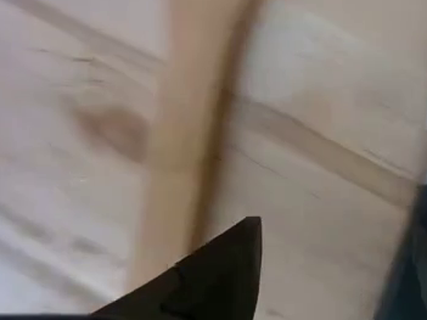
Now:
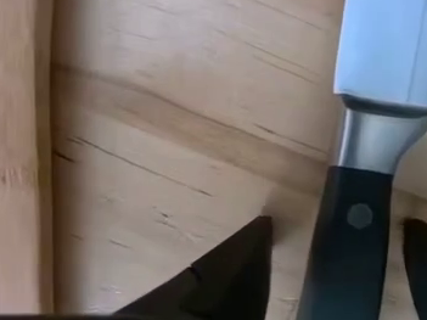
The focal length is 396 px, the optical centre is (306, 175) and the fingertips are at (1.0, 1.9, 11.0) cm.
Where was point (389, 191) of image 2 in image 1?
out of view
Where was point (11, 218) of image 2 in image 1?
[177, 199]
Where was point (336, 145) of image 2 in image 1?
[425, 169]
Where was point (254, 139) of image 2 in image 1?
[361, 159]
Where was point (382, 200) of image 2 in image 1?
out of view
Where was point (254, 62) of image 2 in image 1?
[367, 102]
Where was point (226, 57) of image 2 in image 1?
[346, 96]
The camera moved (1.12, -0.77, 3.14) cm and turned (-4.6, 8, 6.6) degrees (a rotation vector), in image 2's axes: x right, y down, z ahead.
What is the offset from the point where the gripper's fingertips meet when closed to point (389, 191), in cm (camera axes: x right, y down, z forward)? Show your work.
Same point in image 1: out of view, so can't triangulate
Depth by eye ≈ 9.0 cm
Right of the camera = (x − centre x) × depth ÷ focal length = (389 − 306) × 9.0 ÷ 396 = 1.9 cm
Down from the camera = (y − centre y) × depth ÷ focal length = (191 − 175) × 9.0 ÷ 396 = 0.4 cm
From the fingertips = (right, down, depth) − fingertips = (1.9, 0.4, 9.0) − (1.0, 1.9, 11.0) = (0.9, -1.5, -2.0) cm
Would closing now pinch that exact spot? no
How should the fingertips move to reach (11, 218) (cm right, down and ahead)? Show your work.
Same point in image 1: (177, 199)
Lens distortion: small
Without the rotation = (177, 199) rotated by (4.6, -8, -6.6) degrees = (115, 186)
Parallax in x = 115 − 11 = 104 px
Pixels from centre = 115 − 306 = -191 px
Depth = (focal length × move right − pixels from centre × move ahead) ÷ parallax = (396 × 1.12 − (-191) × 3.14) ÷ 104 = (443.52 − (-599.74)) ÷ 104 = 1043.26 ÷ 104 = 10.0 cm
Right of the camera ≈ -7.6 cm
Down from the camera ≈ 1.1 cm
From the fingertips = (right, down, depth) − fingertips = (-7.6, 1.1, 10.0) − (1.0, 1.9, 11.0) = (-8.6, -0.8, -1.0) cm
Would closing now pinch that exact spot? no
